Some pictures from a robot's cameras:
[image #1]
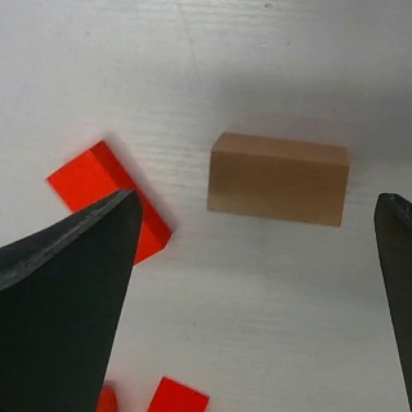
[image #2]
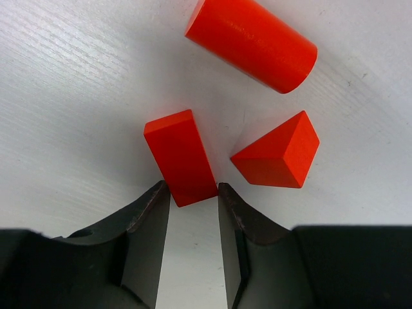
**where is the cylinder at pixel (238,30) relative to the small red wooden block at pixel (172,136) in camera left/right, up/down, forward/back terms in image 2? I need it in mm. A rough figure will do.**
Right: 27 mm, up: 36 mm and back: 30 mm

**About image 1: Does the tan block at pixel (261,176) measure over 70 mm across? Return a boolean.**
False

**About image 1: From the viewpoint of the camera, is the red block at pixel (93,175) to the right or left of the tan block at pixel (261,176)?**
Left

